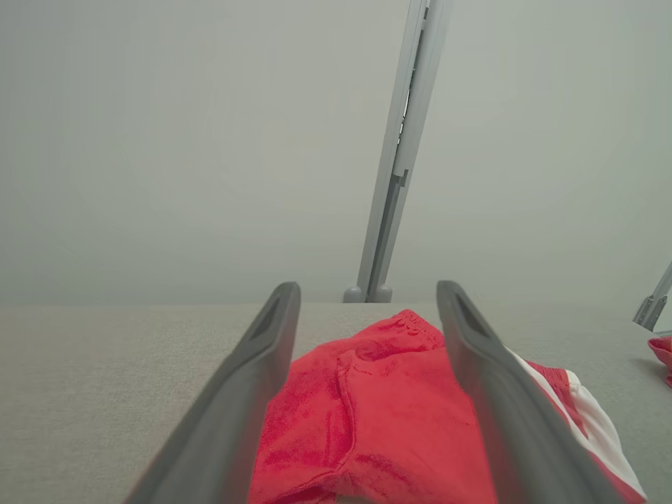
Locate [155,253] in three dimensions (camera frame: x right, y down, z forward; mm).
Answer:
(-298, 4, 605)

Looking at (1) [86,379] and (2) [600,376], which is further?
(2) [600,376]

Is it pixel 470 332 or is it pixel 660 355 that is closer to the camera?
pixel 470 332

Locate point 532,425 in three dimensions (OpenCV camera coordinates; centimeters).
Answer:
(3.6, 3.2, 5.7)

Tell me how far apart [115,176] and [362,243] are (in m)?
0.42

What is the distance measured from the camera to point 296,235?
2.154 feet

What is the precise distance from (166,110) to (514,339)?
58.0 centimetres

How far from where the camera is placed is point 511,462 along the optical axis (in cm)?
5.5

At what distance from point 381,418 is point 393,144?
537 millimetres

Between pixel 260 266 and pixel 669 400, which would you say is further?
pixel 260 266

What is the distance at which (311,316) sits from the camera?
1.282ft

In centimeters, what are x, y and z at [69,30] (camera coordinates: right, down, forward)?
(-34.0, -28.4, 46.8)

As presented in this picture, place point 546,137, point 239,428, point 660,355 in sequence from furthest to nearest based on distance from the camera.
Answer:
1. point 546,137
2. point 660,355
3. point 239,428

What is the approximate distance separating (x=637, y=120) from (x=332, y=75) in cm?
71.2

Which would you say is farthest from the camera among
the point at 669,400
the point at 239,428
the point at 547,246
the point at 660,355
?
the point at 547,246

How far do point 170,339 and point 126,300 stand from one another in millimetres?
367

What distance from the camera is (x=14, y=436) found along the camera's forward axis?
21.5cm

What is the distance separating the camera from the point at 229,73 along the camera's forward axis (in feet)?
1.75

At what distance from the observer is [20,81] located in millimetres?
475

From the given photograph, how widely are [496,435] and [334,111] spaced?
0.60 metres

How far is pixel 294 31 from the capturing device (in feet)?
1.76

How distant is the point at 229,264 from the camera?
0.64 metres

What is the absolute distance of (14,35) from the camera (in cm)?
45.5
